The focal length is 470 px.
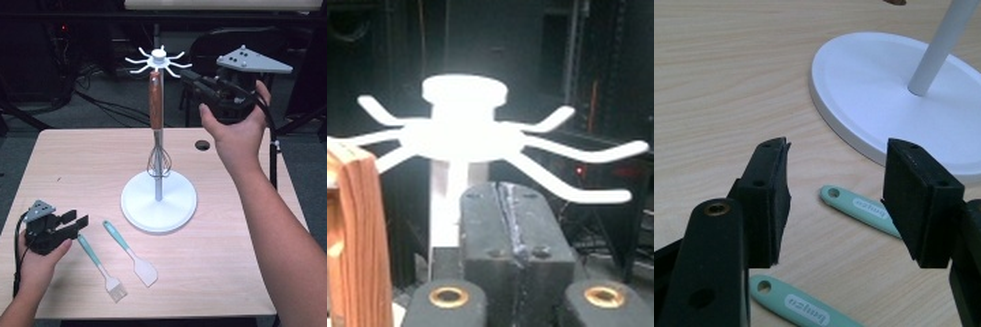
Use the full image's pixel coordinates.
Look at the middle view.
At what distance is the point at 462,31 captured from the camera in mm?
1614

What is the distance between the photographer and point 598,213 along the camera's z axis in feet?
6.868

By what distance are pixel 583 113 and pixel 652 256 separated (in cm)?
67.9

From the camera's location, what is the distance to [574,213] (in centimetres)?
210.0

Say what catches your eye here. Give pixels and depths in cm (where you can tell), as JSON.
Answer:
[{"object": "wooden handle", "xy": [356, 247]}, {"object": "hooks", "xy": [464, 129], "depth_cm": 14.4}]

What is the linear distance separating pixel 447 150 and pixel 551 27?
6.524 ft

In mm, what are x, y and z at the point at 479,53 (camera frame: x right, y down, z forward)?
(-40, -367, 1598)

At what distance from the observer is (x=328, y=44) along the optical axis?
4.712 ft

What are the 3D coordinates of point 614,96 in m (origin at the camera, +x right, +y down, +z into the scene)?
(0.486, -0.264, 1.932)

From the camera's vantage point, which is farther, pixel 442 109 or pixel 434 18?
pixel 434 18

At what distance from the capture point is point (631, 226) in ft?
5.570

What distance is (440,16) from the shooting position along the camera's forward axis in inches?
59.60

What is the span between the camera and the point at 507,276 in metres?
0.080

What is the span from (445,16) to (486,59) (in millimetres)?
192

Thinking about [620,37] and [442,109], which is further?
[620,37]

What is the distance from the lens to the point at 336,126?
5.045ft

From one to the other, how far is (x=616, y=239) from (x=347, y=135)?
1.072 metres

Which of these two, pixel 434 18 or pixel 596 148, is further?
pixel 434 18
